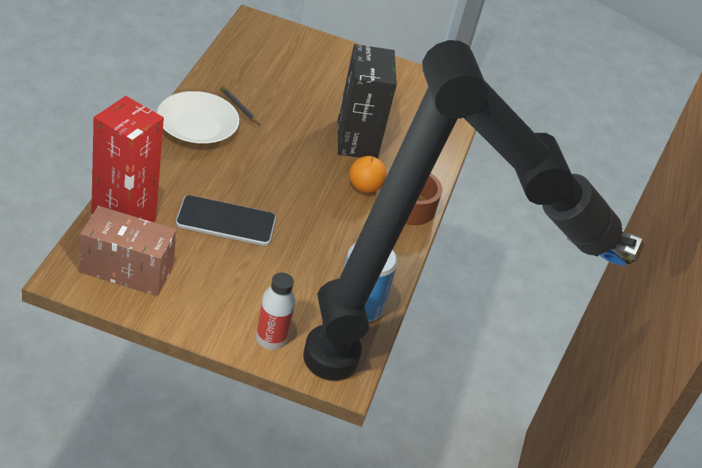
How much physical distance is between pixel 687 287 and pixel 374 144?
0.630m

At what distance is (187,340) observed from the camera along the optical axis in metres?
1.573

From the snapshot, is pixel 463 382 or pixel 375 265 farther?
pixel 463 382

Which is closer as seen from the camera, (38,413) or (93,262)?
(93,262)

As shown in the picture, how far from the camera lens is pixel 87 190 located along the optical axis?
3.102 metres

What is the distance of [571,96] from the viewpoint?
3853 mm

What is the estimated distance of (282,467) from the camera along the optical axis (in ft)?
8.425

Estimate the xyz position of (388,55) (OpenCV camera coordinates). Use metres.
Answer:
(0.064, -0.301, 1.873)

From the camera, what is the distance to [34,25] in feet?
11.800

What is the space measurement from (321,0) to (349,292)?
234.2cm

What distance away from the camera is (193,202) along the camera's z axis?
1762mm

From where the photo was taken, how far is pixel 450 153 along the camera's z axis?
1982 millimetres

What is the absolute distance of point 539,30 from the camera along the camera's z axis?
13.535 feet

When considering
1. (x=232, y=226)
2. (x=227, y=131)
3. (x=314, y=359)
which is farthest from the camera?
(x=227, y=131)

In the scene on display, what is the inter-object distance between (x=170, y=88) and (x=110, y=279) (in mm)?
1952

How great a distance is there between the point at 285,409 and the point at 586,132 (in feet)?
5.229

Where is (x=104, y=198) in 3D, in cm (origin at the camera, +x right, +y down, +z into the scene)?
(-36.8, -5.3, 165.2)
